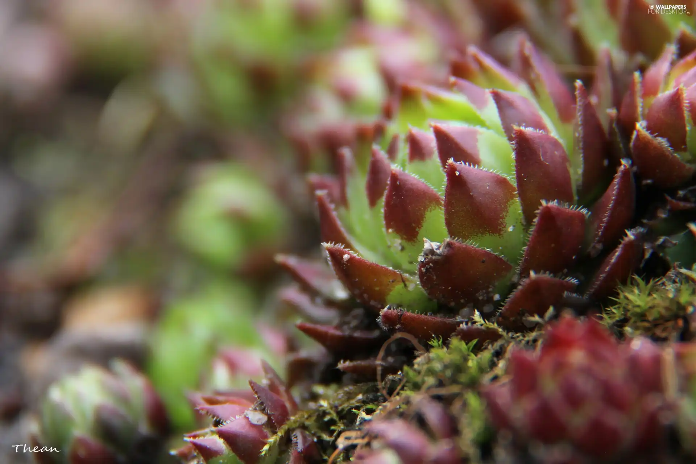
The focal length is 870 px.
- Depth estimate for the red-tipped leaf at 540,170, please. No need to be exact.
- Around 10 cm.
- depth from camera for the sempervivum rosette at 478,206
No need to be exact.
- Maybe 10 cm.
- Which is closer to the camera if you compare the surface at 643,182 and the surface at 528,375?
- The surface at 528,375 is nearer the lens.
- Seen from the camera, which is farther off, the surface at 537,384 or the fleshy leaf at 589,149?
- Probably the fleshy leaf at 589,149.
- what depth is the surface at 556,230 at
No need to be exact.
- It's 10 cm away.
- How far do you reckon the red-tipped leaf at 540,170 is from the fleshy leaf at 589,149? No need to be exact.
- Close to 1 cm.
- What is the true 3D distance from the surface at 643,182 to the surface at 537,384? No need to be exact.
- About 4 cm.
